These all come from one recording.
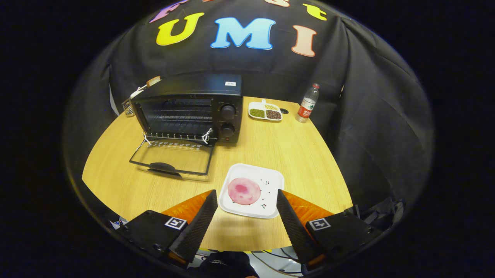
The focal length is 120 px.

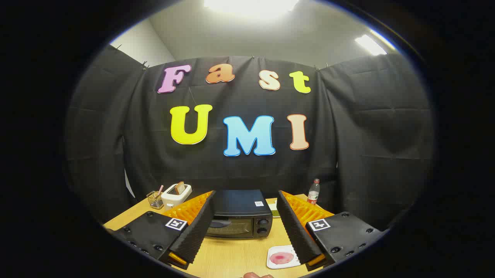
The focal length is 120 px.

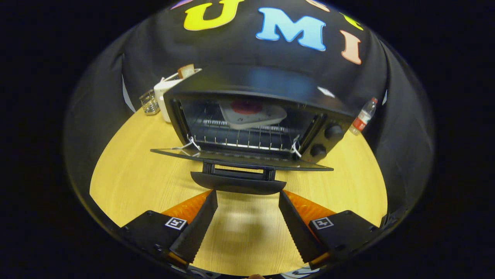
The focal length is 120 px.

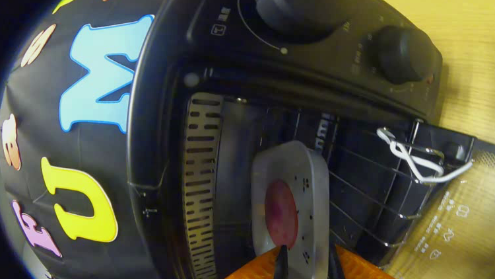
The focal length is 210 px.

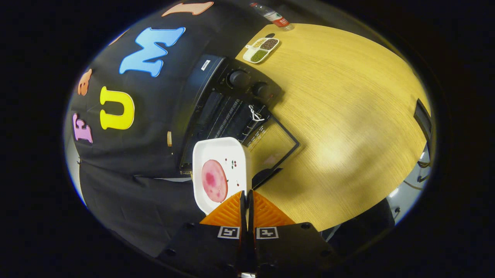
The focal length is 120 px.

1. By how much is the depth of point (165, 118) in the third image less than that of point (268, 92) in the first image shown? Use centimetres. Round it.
39
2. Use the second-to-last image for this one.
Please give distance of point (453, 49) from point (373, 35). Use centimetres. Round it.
10
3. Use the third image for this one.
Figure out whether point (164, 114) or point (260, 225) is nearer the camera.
point (260, 225)
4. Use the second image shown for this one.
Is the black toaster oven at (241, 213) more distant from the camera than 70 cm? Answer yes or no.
No
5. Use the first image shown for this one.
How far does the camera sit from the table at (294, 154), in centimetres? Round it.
41
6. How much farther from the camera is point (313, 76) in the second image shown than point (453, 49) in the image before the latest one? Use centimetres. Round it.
86
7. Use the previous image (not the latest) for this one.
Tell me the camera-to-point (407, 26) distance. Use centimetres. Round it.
8
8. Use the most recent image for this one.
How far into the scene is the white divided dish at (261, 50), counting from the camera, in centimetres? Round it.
34
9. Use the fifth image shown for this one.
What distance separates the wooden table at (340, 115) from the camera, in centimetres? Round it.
17
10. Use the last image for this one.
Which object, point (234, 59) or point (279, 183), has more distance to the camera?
point (279, 183)
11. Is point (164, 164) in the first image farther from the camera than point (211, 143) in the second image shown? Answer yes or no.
No
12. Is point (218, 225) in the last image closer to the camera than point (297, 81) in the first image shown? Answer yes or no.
Yes
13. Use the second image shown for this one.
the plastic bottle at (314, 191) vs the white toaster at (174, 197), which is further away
plastic bottle
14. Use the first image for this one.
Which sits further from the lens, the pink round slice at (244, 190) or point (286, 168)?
point (286, 168)
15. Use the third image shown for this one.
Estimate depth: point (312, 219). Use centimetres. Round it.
7
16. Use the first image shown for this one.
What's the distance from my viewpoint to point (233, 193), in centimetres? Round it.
27
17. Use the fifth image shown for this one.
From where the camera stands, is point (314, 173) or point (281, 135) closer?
point (314, 173)
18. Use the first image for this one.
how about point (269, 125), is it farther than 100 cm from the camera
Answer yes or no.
No
